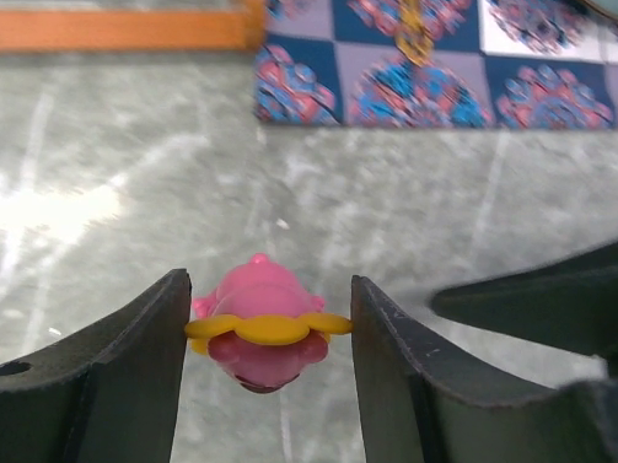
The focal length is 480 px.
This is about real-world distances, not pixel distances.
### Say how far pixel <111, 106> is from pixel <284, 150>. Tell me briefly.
105 mm

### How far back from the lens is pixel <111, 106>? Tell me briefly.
Maybe 271 mm.

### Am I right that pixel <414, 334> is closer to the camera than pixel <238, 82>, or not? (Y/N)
Y

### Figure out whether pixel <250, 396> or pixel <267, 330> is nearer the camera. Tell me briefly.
Pixel <267, 330>, by the look of it.

